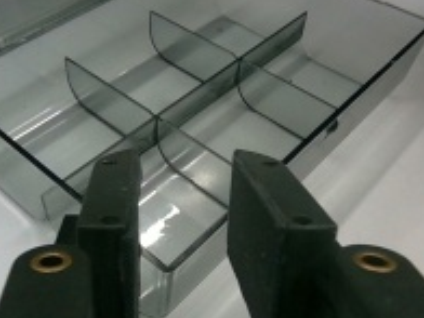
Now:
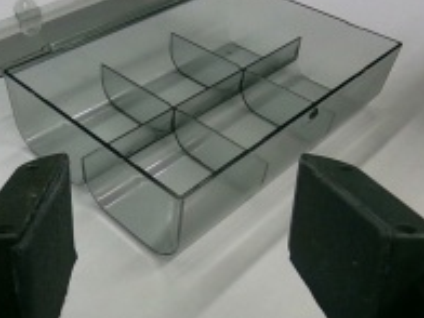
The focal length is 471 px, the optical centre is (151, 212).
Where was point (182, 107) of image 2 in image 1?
[166, 114]
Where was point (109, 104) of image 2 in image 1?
[78, 106]
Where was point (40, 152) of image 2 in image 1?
out of view
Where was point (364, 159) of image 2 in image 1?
[386, 167]
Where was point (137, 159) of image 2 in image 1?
hidden
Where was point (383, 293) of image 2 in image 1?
on the gripper
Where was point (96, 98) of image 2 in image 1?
[62, 98]
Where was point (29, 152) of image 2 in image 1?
out of view
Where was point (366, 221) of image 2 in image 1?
on the gripper
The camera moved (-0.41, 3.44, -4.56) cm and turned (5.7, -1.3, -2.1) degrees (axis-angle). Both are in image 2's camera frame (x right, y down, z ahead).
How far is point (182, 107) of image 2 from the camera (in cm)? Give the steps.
In image 1: (166, 114)
Lens distortion: small
With the camera's turn undone = (166, 114) rotated by (-5.7, 1.3, 2.1) degrees = (179, 163)
Parallax in y = 163 - 107 = 56 px
Pixels from centre = 163 - 212 = -49 px
Depth = (focal length * move down - pixels from centre * move ahead) / parallax = (471 * 3.44 - (-49) * (-4.56)) / 56 = (1620.24 - 223.44) / 56 = 1396.8 / 56 = 24.9 cm
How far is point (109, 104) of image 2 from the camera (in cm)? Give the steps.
In image 1: (78, 106)
Lens distortion: small
With the camera's turn undone = (78, 106) rotated by (-5.7, 1.3, 2.1) degrees = (93, 152)
Parallax in y = 152 - 104 = 48 px
Pixels from centre = 152 - 212 = -60 px
Depth = (focal length * move down - pixels from centre * move ahead) / parallax = (471 * 3.44 - (-60) * (-4.56)) / 48 = (1620.24 - 273.6) / 48 = 1346.64 / 48 = 28.1 cm
